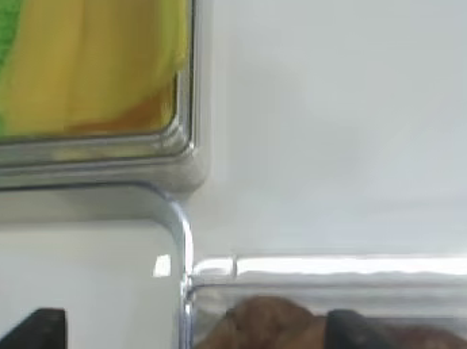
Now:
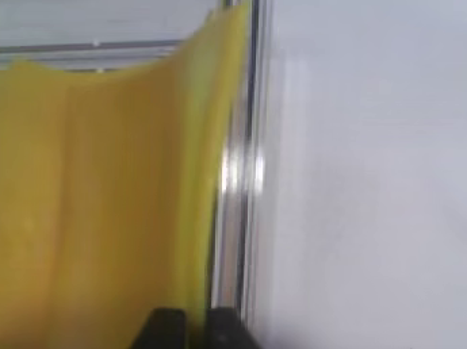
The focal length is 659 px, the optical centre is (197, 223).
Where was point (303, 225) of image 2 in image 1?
[227, 63]
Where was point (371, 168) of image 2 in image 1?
[266, 28]
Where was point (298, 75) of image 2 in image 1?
out of view
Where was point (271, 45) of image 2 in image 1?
out of view
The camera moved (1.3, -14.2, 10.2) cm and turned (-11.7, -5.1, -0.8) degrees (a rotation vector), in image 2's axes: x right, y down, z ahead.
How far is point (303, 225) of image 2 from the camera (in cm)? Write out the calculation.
Match in image 1: (227, 63)
Lens distortion: small
Corrected for the turn = (227, 63) rotated by (11.7, 5.1, 0.8) degrees = (294, -90)
Disparity in y = -90 - 225 = -315 px
Pixels from centre = -90 - 223 = -313 px
Depth = (focal length * move down - pixels from centre * move ahead) / disparity = (659 * (-14.2) - (-313) * 10.2) / (-315) = (-9357.8 - (-3192.6)) / (-315) = -6165.2 / (-315) = 19.6 cm
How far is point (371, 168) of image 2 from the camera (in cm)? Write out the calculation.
Match in image 1: (266, 28)
Lens distortion: small
Corrected for the turn = (266, 28) rotated by (11.7, 5.1, 0.8) degrees = (339, -133)
Disparity in y = -133 - 168 = -301 px
Pixels from centre = -133 - 223 = -356 px
Depth = (focal length * move down - pixels from centre * move ahead) / disparity = (659 * (-14.2) - (-356) * 10.2) / (-301) = (-9357.8 - (-3631.2)) / (-301) = -5726.6 / (-301) = 19.0 cm
